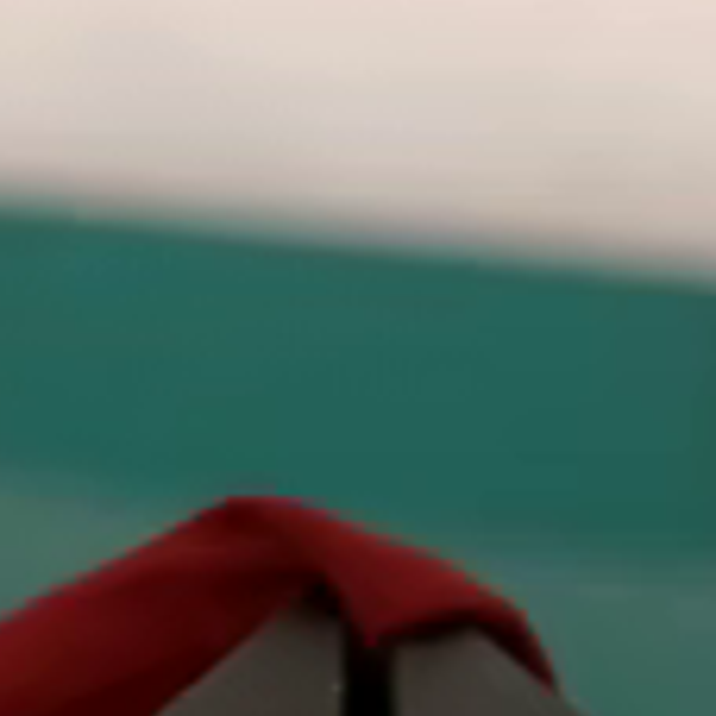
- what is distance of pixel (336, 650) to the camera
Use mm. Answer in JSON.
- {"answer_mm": 136}
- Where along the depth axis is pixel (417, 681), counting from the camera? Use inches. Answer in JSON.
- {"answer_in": 5.0}
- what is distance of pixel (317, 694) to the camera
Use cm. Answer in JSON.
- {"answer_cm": 12.6}
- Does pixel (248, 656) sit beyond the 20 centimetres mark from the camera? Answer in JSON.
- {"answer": false}
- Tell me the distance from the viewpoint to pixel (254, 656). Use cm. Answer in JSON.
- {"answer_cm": 13.3}
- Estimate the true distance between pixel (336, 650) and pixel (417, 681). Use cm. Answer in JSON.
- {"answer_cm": 1.1}
